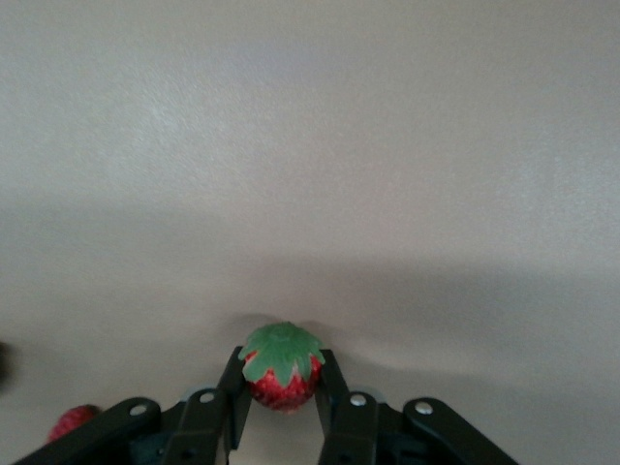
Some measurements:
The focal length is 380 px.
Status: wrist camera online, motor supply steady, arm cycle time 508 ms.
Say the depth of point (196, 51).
15.8 cm

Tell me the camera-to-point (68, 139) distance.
16.3 cm

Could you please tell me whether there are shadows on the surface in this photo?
Yes, there are soft shadows on the surface.

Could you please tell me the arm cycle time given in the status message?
The arm cycle time is 508 ms.

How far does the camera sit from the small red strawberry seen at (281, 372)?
13.3 cm

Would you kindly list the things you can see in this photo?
I can see a strawberry with a green cap, another red berry-like object, black gripper fingers, a dark blurry object at the left edge and a plain pale surface.

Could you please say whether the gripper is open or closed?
The gripper appears closed around an object, with its fingertips held apart by it.

